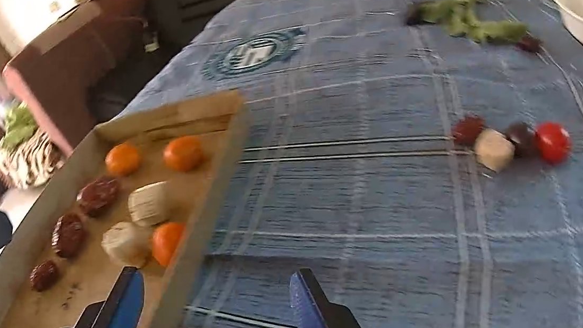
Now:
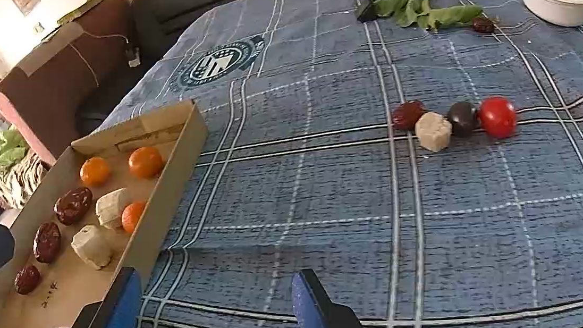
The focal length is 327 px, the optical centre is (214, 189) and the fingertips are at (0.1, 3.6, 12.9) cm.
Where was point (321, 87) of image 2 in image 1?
[375, 90]
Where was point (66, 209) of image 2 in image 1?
[92, 200]
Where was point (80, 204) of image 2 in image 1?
[107, 195]
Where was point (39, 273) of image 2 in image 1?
[57, 269]
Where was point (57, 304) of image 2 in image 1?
[77, 306]
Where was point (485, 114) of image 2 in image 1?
[541, 137]
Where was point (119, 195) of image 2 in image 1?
[159, 190]
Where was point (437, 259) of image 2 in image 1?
[499, 282]
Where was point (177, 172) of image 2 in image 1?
[225, 169]
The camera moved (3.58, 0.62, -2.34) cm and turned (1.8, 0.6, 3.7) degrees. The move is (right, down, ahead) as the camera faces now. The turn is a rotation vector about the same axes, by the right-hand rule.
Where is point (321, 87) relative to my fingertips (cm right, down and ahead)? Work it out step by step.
Same point in image 1: (375, 90)
Lens distortion: too large to triangulate
Depth by eye ≈ 28.1 cm
Right of the camera ≈ 9.8 cm
Down from the camera ≈ -9.4 cm
From the fingertips = (right, down, depth) - fingertips = (9.8, -9.4, 28.1) - (0.1, 3.6, 12.9) = (9.7, -13.0, 15.2) cm
Would closing now pinch that exact spot? no
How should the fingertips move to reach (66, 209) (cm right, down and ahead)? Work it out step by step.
Same point in image 1: (92, 200)
Lens distortion: too large to triangulate
Depth by eye ≈ 30.8 cm
Right of the camera ≈ -15.1 cm
Down from the camera ≈ 2.1 cm
From the fingertips = (right, down, depth) - fingertips = (-15.1, 2.1, 30.8) - (0.1, 3.6, 12.9) = (-15.2, -1.5, 17.9) cm
Would closing now pinch that exact spot? no
